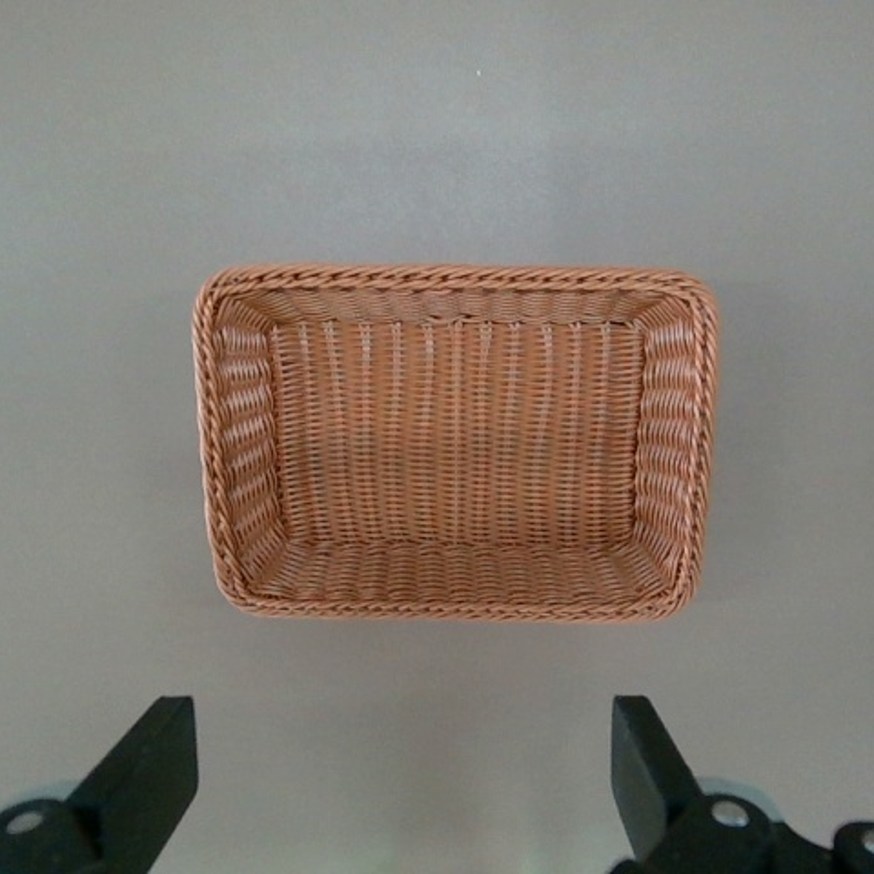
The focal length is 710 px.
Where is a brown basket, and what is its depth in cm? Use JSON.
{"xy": [437, 441], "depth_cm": 53.3}
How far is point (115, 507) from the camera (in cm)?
55.1
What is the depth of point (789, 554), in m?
0.552
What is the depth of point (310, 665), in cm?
57.8
